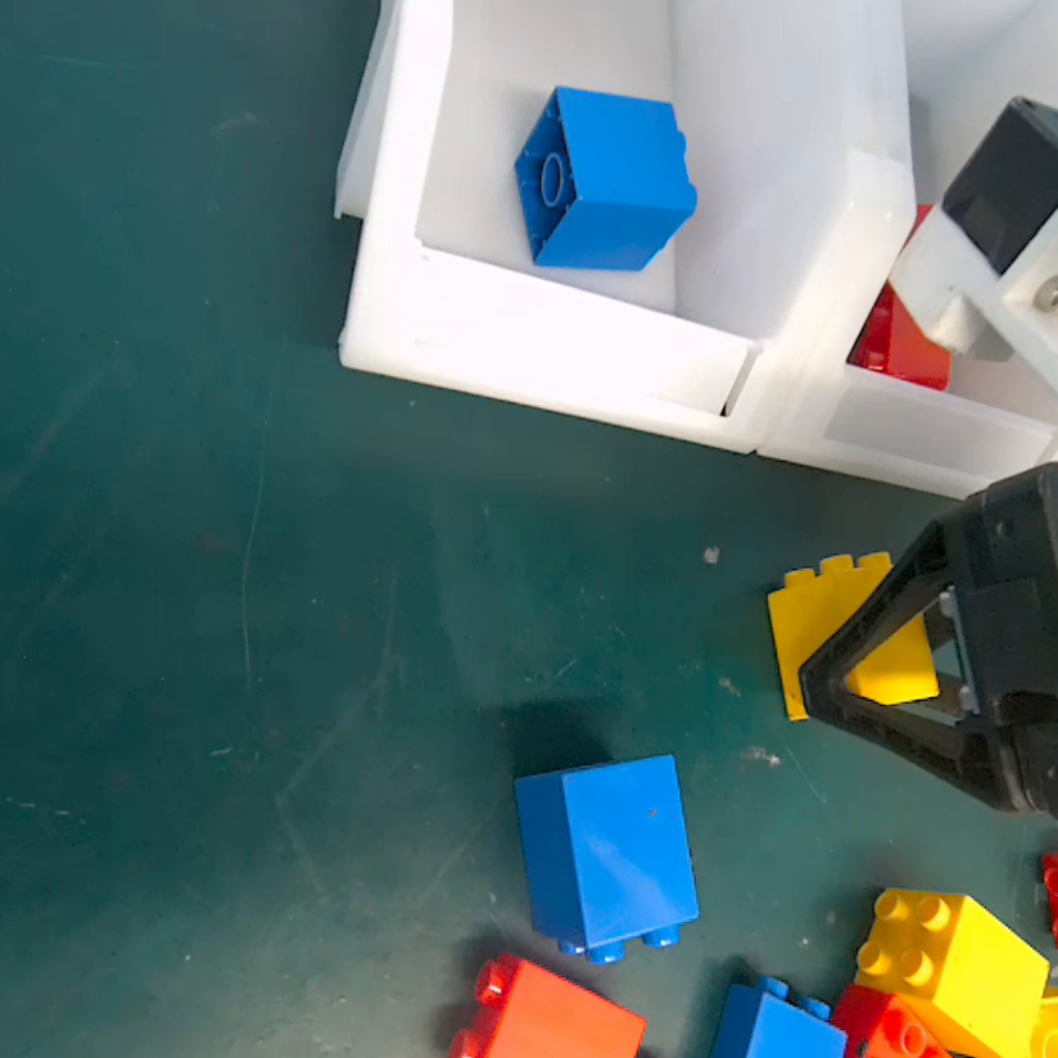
If the arm carries something sideways from the blue brick at (x=783, y=1048) to the yellow brick at (x=946, y=957), which direction does it move across the picture, left or right? right
Would pushing the blue lego at (x=604, y=176) to the left, as seen from the camera, move it toward the yellow brick at (x=946, y=957)? no
Sweeping a ruler's edge bottom-to-top across the picture, which object does it meet first, the yellow brick at (x=946, y=957) or the blue lego at (x=604, y=176)? the yellow brick
From the camera's angle, does the blue brick at (x=783, y=1048) head right if it's pushed at the blue lego at (x=604, y=176)? no
